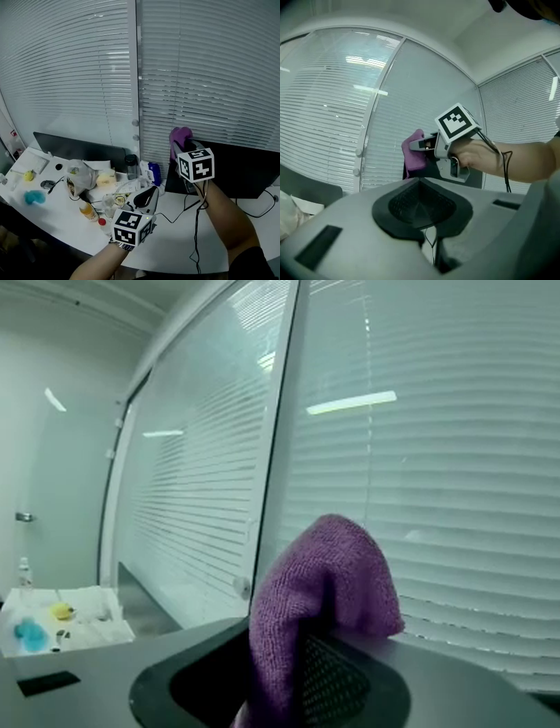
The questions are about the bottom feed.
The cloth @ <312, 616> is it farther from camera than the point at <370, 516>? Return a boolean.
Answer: False
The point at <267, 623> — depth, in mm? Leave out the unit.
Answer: 82
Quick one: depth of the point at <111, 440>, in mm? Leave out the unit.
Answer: 1708
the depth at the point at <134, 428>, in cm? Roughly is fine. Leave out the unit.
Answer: 117
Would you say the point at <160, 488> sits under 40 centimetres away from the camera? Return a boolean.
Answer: False
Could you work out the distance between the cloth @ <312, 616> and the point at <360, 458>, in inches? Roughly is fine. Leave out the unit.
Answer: 9
